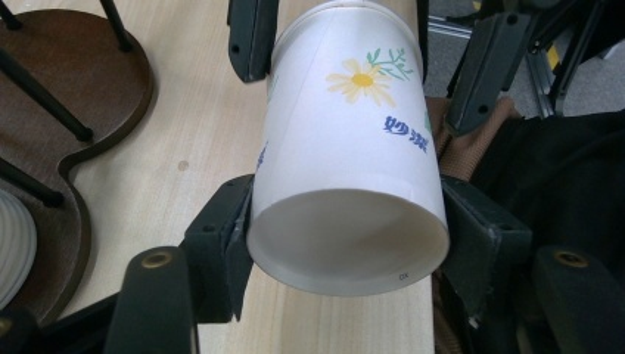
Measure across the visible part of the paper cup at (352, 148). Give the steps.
Physical size ≈ 4.4 cm
Edges: (261, 148), (434, 148)
Size in pixels = 434 - 261 = 173 px
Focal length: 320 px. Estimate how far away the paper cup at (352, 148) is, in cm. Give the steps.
Distance = focal length * physical size / size in pixels = 320 * 4.4 / 173 = 8.1 cm
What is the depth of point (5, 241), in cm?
12.8
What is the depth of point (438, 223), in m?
0.069
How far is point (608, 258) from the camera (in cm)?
20.9
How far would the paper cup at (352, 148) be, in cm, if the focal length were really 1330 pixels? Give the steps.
Distance = focal length * physical size / size in pixels = 1330 * 4.4 / 173 = 33.8 cm
